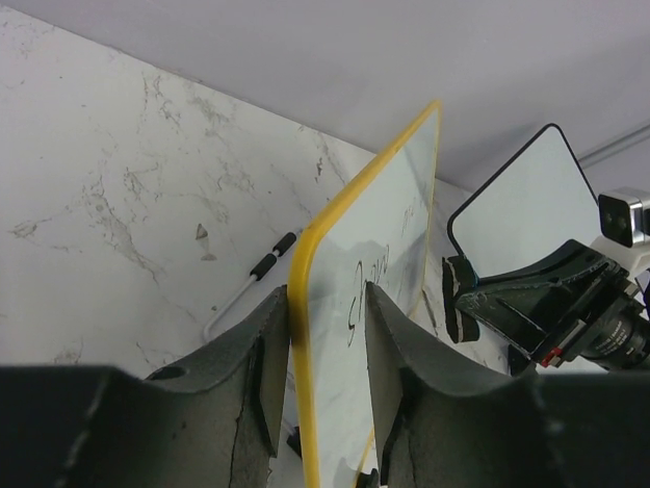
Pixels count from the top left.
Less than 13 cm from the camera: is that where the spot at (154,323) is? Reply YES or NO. NO
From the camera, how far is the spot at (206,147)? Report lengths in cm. 34.1
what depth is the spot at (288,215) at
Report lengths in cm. 38.2
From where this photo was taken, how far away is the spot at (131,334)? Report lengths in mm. 233
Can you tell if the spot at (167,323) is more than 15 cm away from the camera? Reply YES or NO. YES
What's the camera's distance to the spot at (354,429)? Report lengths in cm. 24.0
